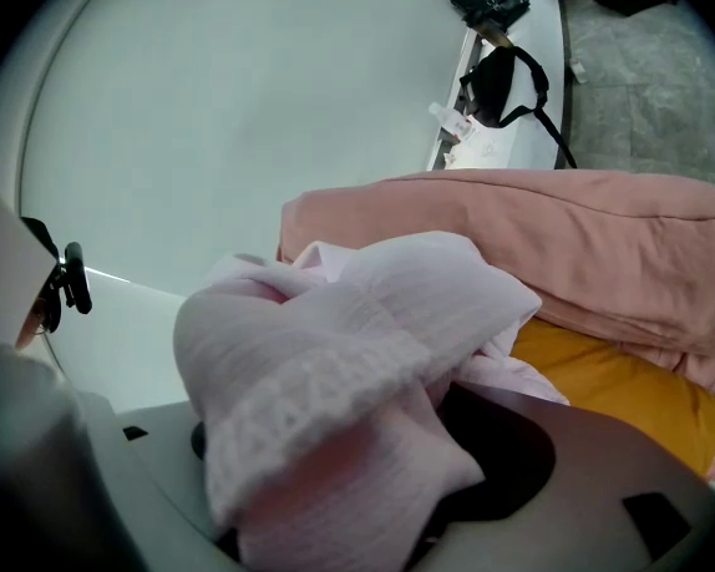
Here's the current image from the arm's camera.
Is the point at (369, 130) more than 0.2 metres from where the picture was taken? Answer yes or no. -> yes
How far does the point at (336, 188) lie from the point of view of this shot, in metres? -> 0.264
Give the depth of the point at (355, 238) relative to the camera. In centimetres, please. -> 25.8
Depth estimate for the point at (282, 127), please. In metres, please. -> 0.402
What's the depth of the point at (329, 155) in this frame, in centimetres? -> 46.2
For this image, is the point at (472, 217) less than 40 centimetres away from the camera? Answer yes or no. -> yes
